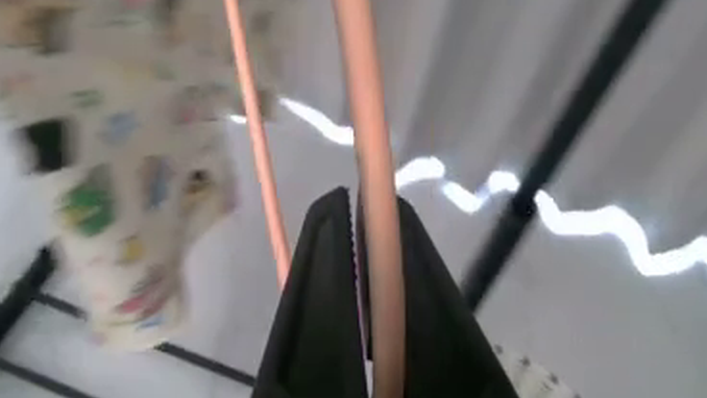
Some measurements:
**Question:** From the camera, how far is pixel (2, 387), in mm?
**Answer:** It's roughly 1051 mm from the lens.

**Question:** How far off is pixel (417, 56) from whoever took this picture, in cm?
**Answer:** I'd estimate 122.1 cm.

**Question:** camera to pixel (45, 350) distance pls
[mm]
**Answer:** The depth is 1099 mm.

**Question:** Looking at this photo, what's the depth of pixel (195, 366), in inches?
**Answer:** Depth: 44.4 in.

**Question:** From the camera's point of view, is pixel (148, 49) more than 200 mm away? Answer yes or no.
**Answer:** yes

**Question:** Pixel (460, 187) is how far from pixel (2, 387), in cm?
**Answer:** Around 100.9 cm.

